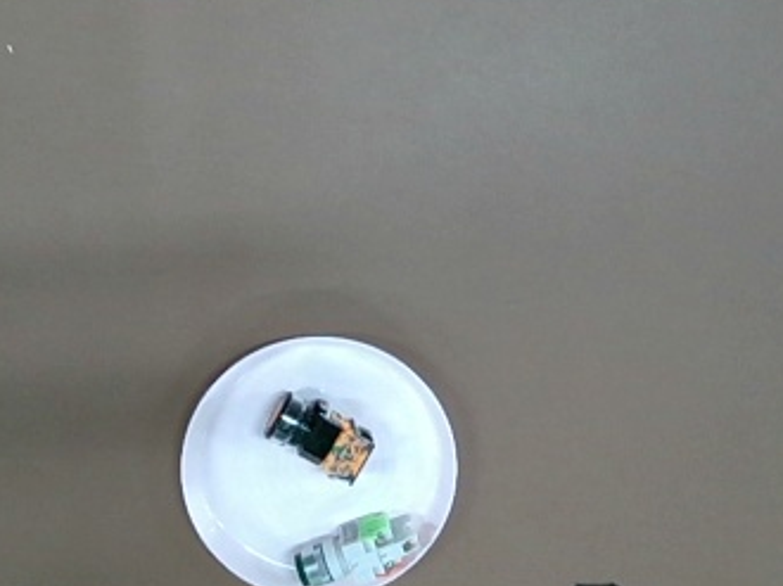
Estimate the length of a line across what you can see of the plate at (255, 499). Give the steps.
Real span ≈ 18.6 cm
Edge pixels: (181, 469), (456, 469)
Span in pixels = 456 - 181 = 275 px
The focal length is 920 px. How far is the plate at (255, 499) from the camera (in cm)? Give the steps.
Depth = focal length × real span / span in pixels = 920 × 18.6 / 275 = 62.2 cm
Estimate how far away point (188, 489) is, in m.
0.62
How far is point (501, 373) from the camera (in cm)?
63.0
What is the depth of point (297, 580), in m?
0.63
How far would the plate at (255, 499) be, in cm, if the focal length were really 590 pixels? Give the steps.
Depth = focal length × real span / span in pixels = 590 × 18.6 / 275 = 39.9 cm
